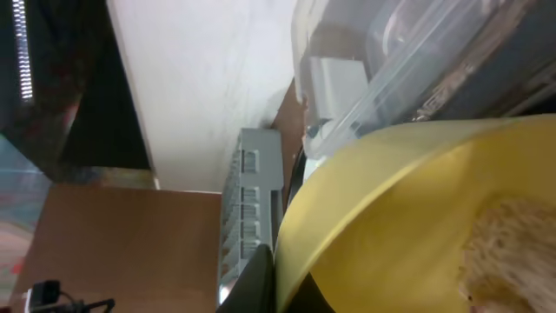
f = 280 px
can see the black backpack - no
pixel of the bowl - column 408, row 200
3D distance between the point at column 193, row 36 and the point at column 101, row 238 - 915 mm
